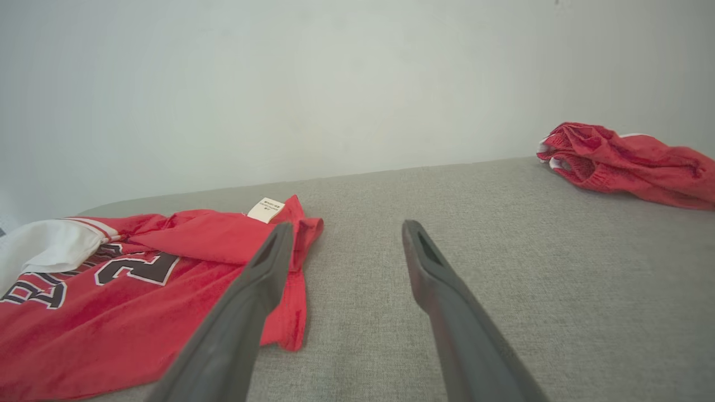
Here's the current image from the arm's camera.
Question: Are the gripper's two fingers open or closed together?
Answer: Open, with a gap between them

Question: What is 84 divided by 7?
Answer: 12

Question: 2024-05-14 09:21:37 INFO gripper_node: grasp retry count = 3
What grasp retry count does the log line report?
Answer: The log line reports a grasp retry count of 3.

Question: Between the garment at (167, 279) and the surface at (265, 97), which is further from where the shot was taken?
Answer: The surface at (265, 97) is more distant.

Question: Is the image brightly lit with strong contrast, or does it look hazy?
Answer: Somewhat hazy, with soft contrast

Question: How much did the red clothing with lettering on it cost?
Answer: Can't tell from the photo

